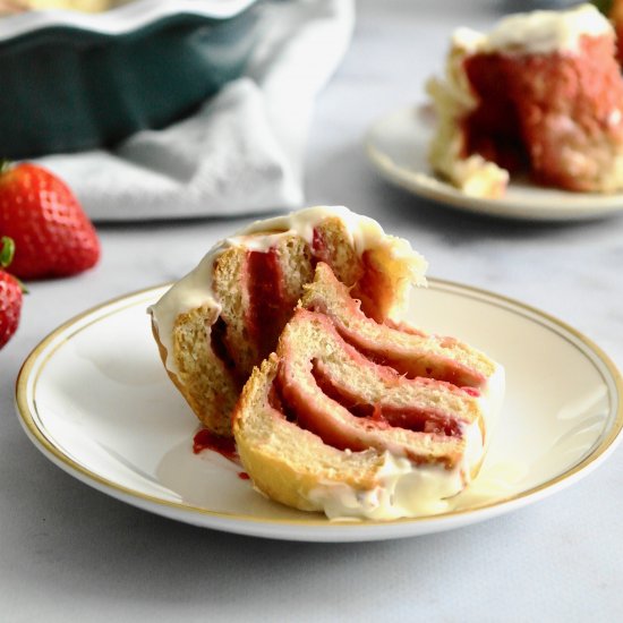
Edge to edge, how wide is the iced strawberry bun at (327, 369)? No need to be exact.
9 cm
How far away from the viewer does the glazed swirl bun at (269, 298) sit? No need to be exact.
50 cm
